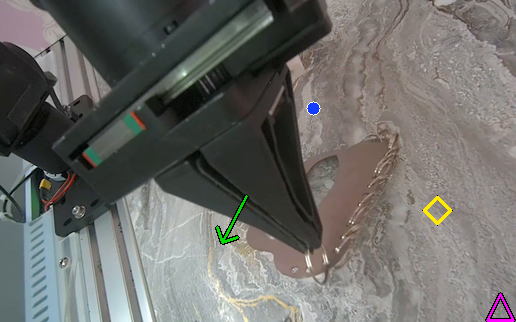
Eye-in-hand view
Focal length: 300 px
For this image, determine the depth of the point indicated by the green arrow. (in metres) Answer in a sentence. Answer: The depth is 0.265 metres.
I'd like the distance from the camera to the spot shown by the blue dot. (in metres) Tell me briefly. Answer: Roughly 0.301 metres.
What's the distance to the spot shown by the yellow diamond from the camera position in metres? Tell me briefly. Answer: About 0.213 metres.
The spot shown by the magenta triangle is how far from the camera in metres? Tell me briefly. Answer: Roughly 0.172 metres.
